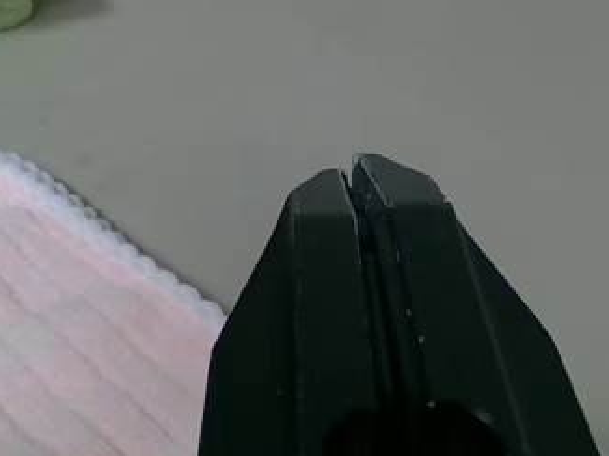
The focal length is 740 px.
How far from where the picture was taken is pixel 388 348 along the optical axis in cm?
6.7

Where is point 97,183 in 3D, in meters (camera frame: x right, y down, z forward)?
(-0.084, -0.018, 0.298)

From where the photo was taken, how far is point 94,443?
0.645 feet

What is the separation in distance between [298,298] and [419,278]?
0.01 metres

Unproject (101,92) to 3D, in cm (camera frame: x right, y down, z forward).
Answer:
(-10.1, -6.7, 35.7)

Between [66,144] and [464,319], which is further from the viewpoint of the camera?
[66,144]

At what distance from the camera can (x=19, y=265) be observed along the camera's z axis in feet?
0.83

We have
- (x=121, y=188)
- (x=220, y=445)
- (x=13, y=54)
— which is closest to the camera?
(x=220, y=445)

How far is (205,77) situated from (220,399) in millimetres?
311

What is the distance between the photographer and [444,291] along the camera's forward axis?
0.221 ft

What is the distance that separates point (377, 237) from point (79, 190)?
0.24m

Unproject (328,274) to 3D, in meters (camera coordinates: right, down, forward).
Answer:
(0.002, 0.004, 0.071)

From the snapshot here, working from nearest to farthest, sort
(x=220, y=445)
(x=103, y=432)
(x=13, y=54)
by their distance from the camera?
1. (x=220, y=445)
2. (x=103, y=432)
3. (x=13, y=54)

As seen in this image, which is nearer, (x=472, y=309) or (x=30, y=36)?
(x=472, y=309)

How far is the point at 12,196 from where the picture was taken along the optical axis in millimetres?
288

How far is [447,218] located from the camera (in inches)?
2.93

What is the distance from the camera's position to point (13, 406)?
208 mm

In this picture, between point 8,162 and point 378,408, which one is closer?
point 378,408

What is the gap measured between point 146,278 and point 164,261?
0.047ft

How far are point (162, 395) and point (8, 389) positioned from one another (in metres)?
0.05

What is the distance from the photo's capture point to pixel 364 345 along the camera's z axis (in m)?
0.07

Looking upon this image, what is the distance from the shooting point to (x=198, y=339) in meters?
0.22

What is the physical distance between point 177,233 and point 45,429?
0.09 m
